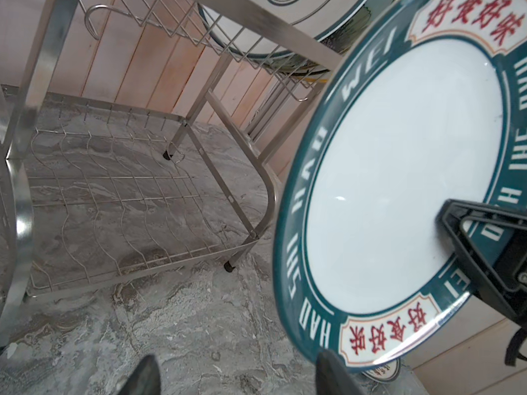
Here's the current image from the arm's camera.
The plate at pixel (432, 123) sits 15.3 cm from the gripper's fingertips.
